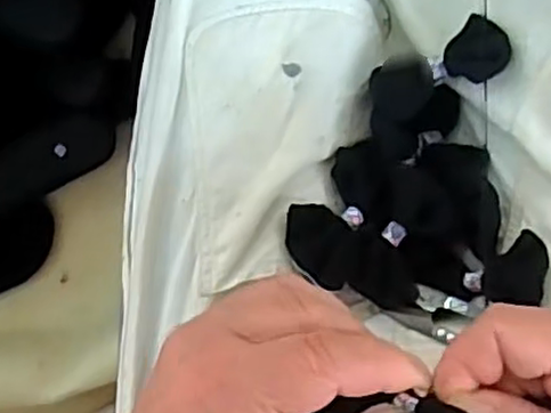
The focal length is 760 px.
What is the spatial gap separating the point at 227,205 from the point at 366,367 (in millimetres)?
173

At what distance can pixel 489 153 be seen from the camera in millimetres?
402

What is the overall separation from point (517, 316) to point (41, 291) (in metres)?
0.705

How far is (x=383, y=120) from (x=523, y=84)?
72mm

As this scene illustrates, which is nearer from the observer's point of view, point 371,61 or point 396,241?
point 396,241

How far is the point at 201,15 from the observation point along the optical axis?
41.3 cm

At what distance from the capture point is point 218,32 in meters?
0.411

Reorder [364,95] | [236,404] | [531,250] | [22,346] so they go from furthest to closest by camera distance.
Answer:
[22,346]
[364,95]
[531,250]
[236,404]

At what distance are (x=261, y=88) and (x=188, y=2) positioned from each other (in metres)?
0.064

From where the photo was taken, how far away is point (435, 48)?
1.383 ft

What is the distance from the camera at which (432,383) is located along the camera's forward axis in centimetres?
27.0

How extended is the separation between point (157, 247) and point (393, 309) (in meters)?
0.131

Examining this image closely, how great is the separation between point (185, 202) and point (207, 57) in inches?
3.13

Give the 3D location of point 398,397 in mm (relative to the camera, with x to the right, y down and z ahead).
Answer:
(42, 65, 263)

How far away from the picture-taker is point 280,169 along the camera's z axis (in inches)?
15.92

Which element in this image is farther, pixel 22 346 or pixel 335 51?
pixel 22 346

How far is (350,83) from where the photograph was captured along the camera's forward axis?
1.371 ft

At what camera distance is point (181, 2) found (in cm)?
41.8

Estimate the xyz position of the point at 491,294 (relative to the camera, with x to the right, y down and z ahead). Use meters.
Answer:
(0.108, 0.044, 0.386)

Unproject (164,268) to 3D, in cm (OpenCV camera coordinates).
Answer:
(-6.1, 3.4, 41.8)

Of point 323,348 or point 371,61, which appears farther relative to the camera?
point 371,61

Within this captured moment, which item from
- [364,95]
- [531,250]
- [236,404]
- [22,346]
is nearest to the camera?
[236,404]

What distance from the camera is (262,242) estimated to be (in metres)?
0.400
